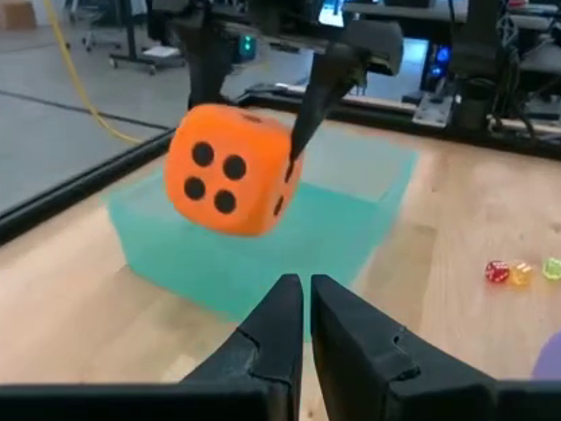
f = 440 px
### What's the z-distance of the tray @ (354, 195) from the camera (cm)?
50.4 cm

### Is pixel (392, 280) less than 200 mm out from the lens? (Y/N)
N

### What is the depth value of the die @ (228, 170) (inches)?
11.6 in

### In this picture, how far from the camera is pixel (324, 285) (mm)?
98 mm

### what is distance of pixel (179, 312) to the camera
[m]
0.319 m

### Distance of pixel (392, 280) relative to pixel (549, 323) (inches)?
4.7 in

